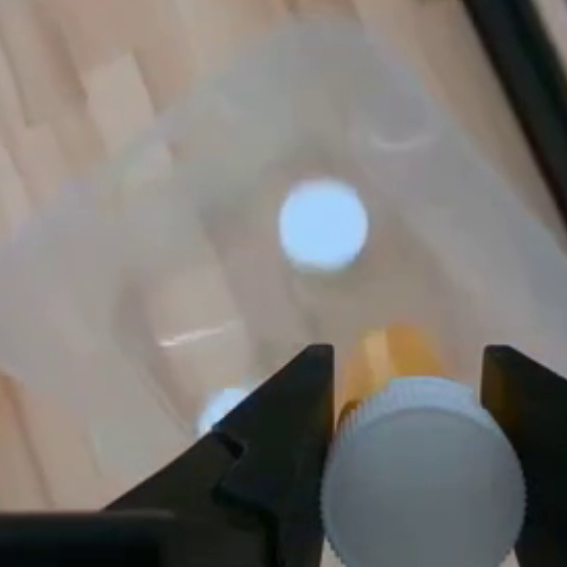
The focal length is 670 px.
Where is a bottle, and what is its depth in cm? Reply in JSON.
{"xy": [420, 476], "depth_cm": 8.2}
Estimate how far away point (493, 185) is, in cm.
27.0
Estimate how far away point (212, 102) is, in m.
0.273
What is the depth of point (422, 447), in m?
0.082
